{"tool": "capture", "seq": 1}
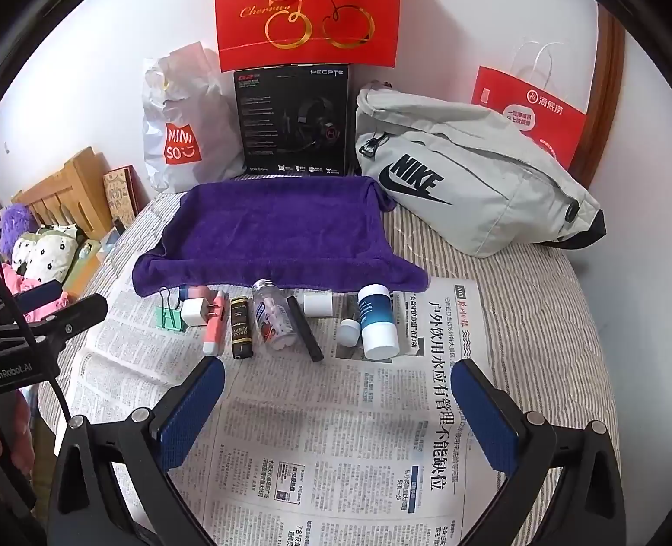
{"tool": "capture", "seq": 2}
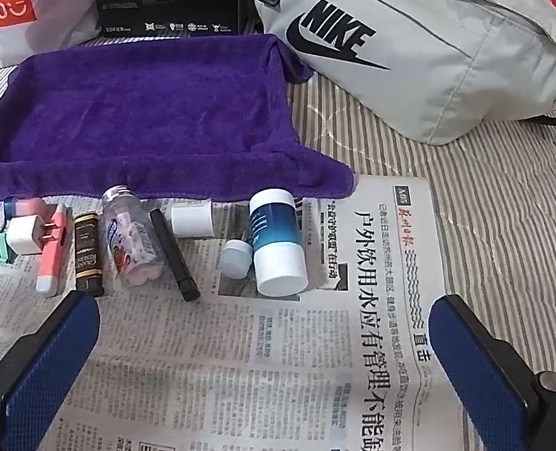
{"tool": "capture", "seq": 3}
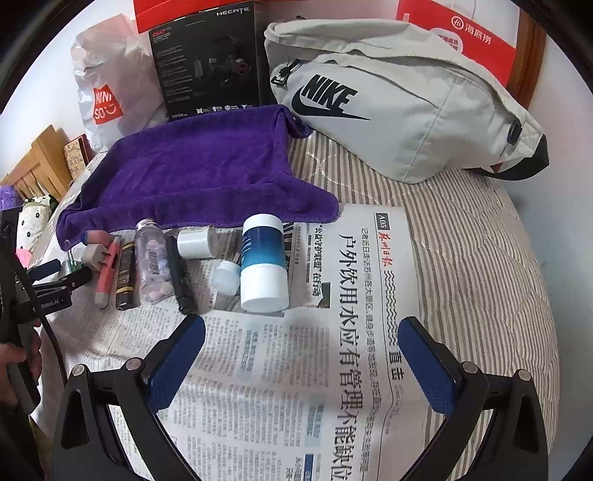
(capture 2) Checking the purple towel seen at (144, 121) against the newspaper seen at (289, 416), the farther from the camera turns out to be the purple towel.
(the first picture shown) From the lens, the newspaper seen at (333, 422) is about 21.0 centimetres away.
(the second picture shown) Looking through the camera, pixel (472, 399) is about 8.1 centimetres away.
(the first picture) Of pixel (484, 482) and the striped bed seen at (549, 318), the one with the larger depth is the striped bed seen at (549, 318).
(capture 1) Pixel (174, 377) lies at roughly 23.6 centimetres from the camera.
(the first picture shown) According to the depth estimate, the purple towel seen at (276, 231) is 39.4 centimetres from the camera.
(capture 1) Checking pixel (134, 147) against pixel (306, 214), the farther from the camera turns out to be pixel (134, 147).
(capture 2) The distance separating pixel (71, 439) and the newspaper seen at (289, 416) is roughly 14.5 centimetres.
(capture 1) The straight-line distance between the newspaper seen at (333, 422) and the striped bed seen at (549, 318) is 33.4 centimetres.
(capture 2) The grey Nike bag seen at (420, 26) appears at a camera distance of 30.3 centimetres.
